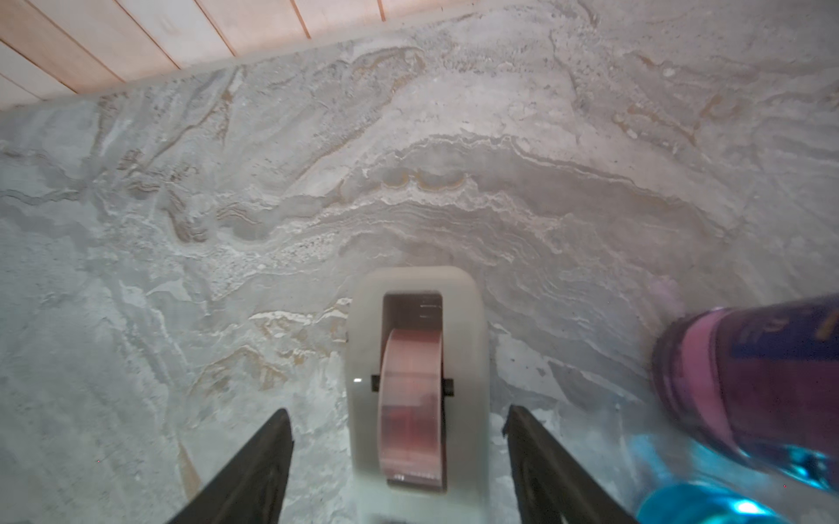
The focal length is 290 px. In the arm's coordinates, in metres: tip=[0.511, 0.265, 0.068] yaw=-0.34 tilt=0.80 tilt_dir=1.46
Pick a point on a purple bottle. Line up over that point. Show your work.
Purple bottle: pixel (744, 366)
Where the gripper would land: (405, 425)
Gap right in the picture ≈ 0.107 m
Gap up in the picture ≈ 0.018 m
Picture right, in the arm's axes = (cos(yaw), sin(yaw)) = (cos(-0.34), sin(-0.34)) = (0.943, -0.333)
Picture up, in the arm's axes = (-sin(yaw), cos(yaw)) = (0.333, 0.943)
Move = gap right * picture right + gap up * picture up = 0.107 * (0.943, -0.333) + 0.018 * (0.333, 0.943) = (0.107, -0.019) m
Goal = tip + move = (0.511, 0.265) + (0.107, -0.019) = (0.618, 0.246) m
Distance to move = sqrt(0.107^2 + (-0.019)^2) = 0.109 m
Lined up before moving (within 0.02 m)? 0.109 >= 0.02, so no
